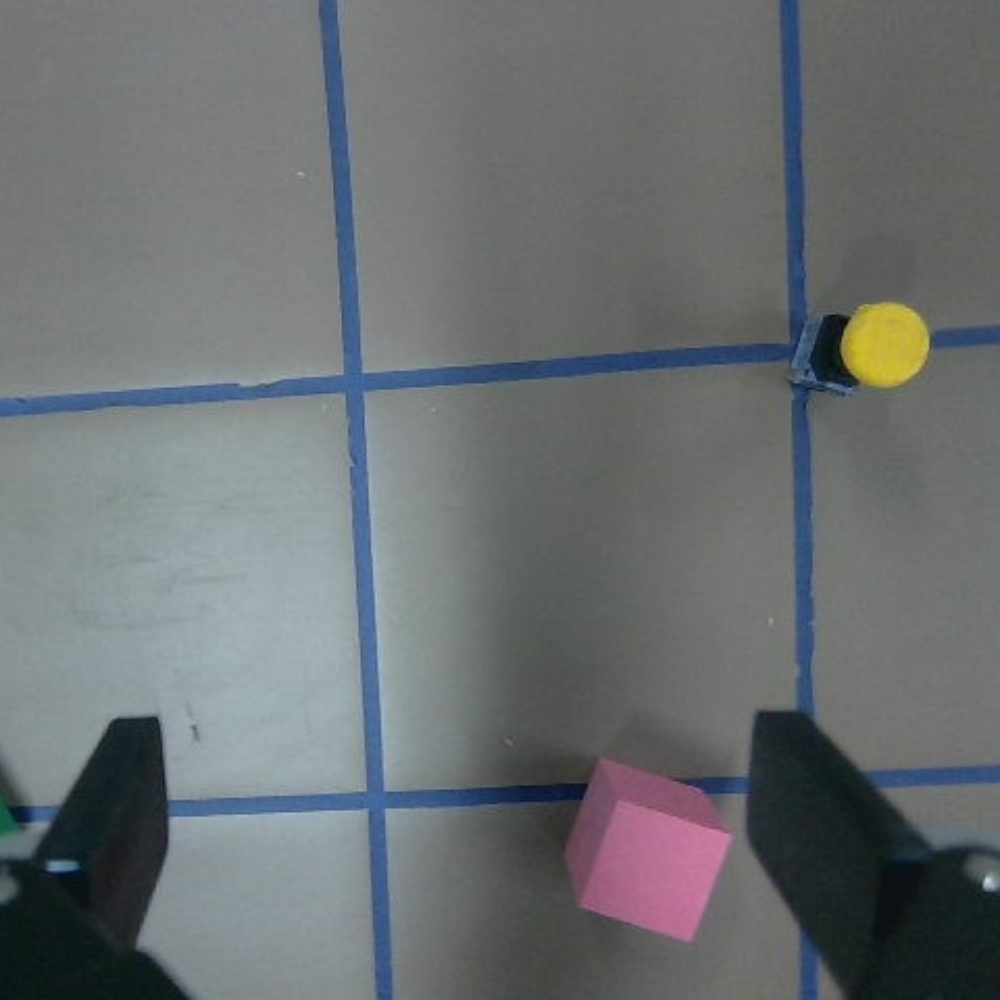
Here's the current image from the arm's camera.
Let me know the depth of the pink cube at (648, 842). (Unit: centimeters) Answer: 48.0
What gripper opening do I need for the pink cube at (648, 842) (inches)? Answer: 3.0
